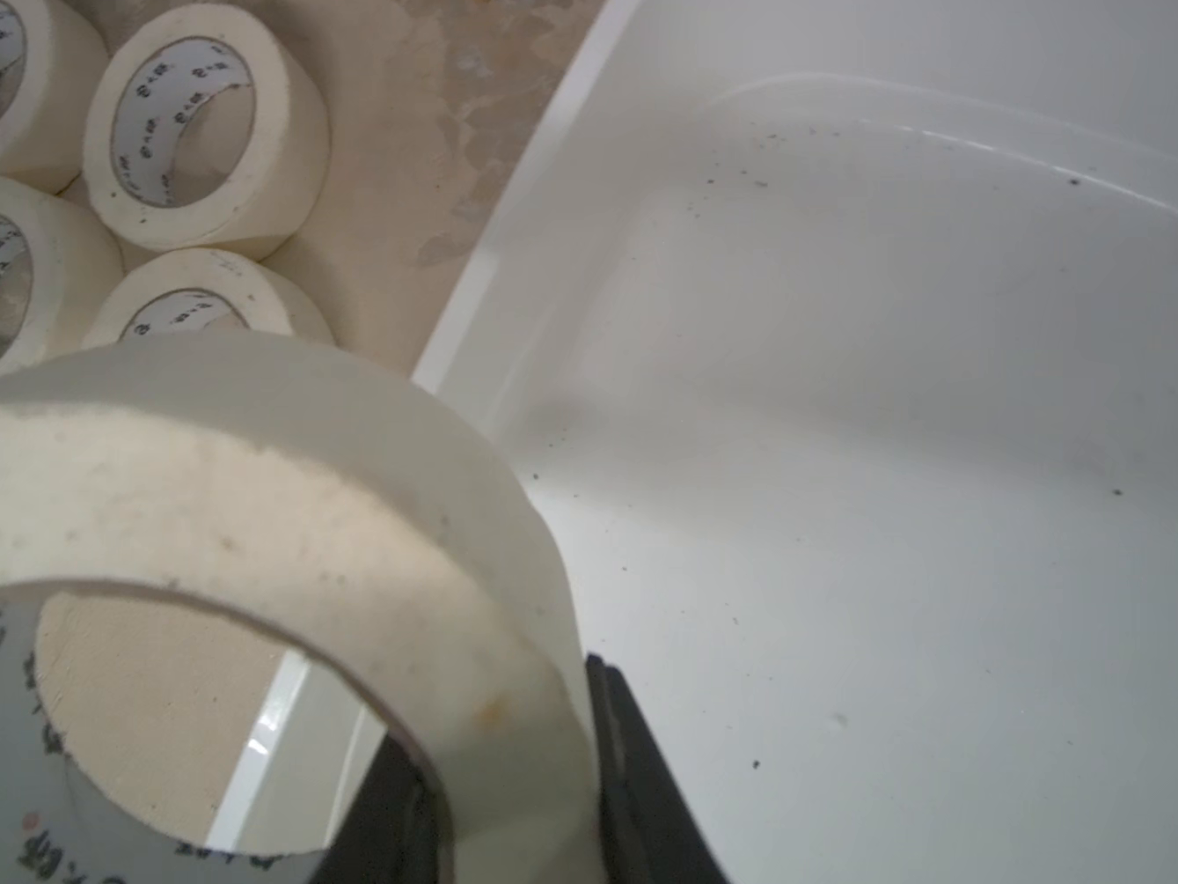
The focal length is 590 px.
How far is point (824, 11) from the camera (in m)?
0.223
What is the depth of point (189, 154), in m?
0.330
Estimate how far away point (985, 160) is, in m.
0.233
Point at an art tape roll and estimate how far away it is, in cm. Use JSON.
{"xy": [208, 115], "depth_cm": 33.2}
